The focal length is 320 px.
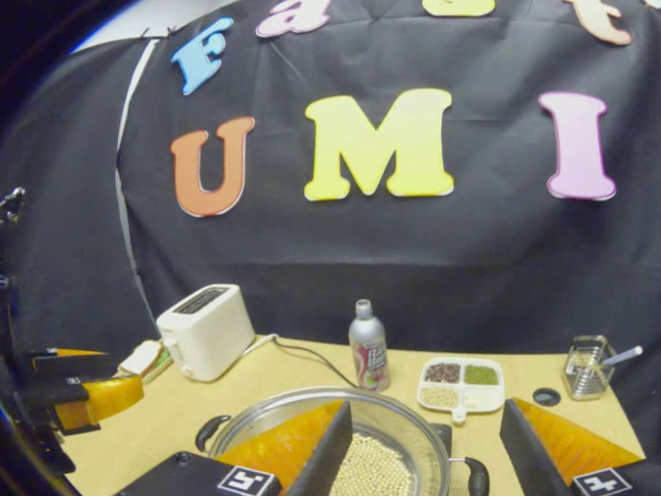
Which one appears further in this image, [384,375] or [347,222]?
[347,222]

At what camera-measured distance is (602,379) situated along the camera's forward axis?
330 millimetres

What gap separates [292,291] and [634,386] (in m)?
1.11

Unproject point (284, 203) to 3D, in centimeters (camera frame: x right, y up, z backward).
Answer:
(-12.1, 12.7, -77.1)

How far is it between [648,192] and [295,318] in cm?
100.8

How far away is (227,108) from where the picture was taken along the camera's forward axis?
0.77 meters

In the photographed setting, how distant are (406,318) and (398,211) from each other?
11.55 inches

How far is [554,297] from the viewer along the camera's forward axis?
1.867 ft

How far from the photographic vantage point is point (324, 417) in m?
0.12

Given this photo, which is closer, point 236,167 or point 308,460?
point 308,460

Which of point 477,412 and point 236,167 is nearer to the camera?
point 477,412

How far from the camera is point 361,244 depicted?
0.72m

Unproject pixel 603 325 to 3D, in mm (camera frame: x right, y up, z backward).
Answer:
(681, -209, -518)

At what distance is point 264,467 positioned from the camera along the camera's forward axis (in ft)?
0.26

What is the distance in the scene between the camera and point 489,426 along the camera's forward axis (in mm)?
359

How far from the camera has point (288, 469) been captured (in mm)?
79

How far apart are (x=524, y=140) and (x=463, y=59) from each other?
0.28 m

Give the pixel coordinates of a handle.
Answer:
[477,484]
